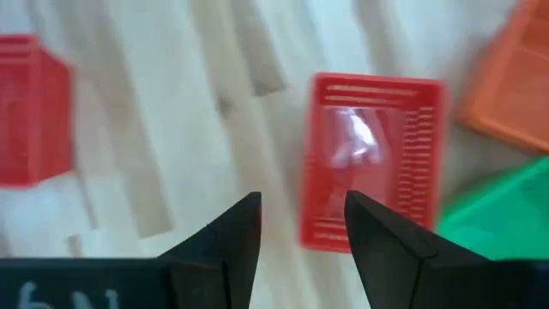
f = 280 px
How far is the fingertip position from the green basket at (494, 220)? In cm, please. About 29.4 cm straight-line.
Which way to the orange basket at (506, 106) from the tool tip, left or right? Right, as far as I can tell.
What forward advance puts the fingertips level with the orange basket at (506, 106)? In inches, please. Looks like 7.6 in.
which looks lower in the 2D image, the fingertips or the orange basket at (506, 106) In the 2D image, the fingertips appear lower than the orange basket at (506, 106).
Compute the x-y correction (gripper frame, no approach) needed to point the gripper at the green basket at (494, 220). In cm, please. Go 22.3 cm right and 11.2 cm down.
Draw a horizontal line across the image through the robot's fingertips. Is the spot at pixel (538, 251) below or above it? The spot at pixel (538, 251) appears below the robot's fingertips in the image.
